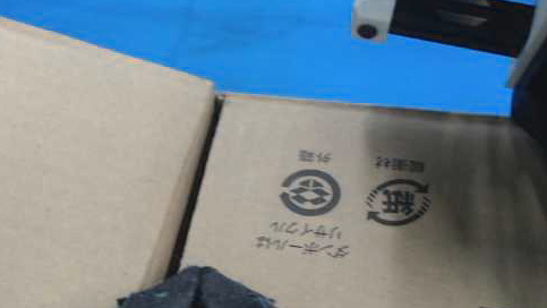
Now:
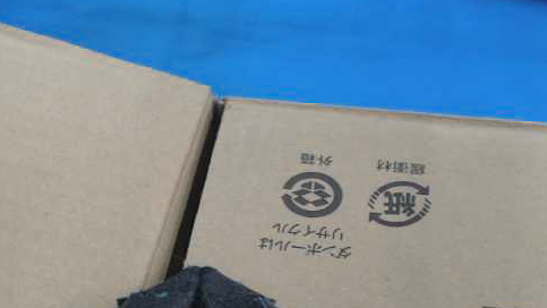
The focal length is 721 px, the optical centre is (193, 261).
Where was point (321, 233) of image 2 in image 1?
[318, 232]
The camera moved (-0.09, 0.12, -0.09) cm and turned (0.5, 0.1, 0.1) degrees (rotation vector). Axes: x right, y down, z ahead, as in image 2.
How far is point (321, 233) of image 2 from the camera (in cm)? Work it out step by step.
Same point in image 1: (318, 232)
Lens distortion: small
With the camera's turn undone = (318, 232) rotated by (-0.5, -0.1, -0.1) degrees = (317, 238)
Shift in y = 238 - 233 = 5 px, too small to triangulate
Depth by eye: about 17.6 cm
